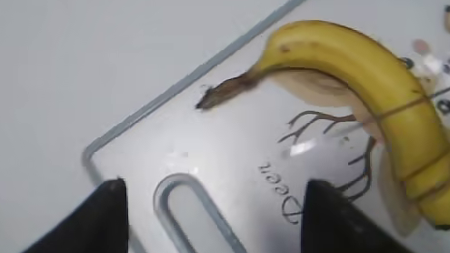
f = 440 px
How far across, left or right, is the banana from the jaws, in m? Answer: Right 0.133 metres.
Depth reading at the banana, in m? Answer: Roughly 0.270 metres.
